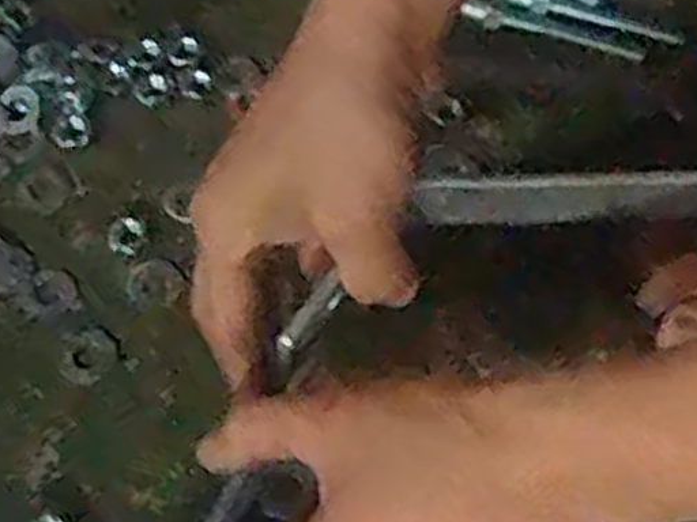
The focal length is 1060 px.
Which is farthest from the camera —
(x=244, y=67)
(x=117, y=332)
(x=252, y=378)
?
(x=244, y=67)

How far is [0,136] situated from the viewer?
0.523 metres

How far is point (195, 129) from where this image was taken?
535 mm

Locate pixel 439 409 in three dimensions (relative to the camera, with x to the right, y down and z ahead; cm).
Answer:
(3.0, 4.9, 35.1)

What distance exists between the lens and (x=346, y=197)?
1.217ft

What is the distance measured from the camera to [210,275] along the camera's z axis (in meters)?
0.391

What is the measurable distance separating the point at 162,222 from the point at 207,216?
0.408ft

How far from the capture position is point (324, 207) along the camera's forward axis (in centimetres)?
37.2

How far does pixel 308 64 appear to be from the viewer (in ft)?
1.214

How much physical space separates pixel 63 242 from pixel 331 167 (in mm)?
184

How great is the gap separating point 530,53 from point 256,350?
10.41 inches

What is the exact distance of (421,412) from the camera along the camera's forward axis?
1.155 ft

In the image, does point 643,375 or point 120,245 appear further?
point 120,245

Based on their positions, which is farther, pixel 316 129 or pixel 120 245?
pixel 120 245

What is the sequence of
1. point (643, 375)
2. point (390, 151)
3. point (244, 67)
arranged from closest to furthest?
point (643, 375), point (390, 151), point (244, 67)

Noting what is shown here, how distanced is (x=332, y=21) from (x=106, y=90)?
204mm

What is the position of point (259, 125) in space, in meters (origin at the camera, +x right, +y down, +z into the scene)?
(-0.032, -0.049, 0.378)

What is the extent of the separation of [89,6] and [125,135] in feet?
0.334

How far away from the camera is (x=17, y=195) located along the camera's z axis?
0.511 meters

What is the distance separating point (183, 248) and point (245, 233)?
0.126 metres

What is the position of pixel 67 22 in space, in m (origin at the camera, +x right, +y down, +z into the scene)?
(-0.154, -0.131, 0.577)

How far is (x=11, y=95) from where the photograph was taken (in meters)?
0.530

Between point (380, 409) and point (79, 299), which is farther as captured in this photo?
point (79, 299)
